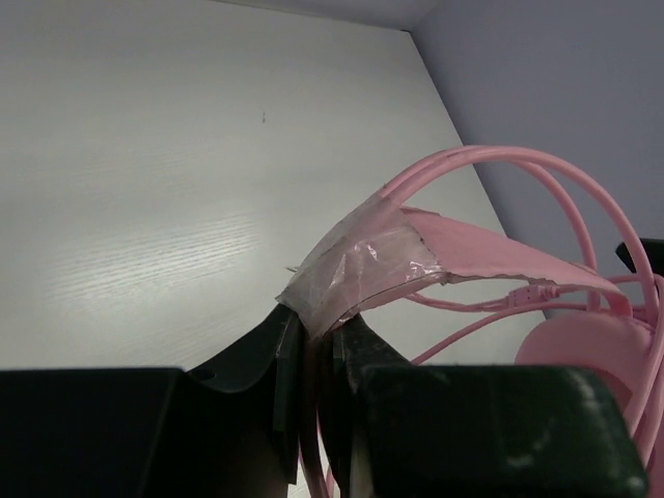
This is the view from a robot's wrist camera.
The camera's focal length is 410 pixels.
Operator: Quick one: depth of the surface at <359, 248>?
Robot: 12.3cm
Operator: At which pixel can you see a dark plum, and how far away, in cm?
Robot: Can't see any dark plum
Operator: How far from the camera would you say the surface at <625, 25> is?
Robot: 61.7cm
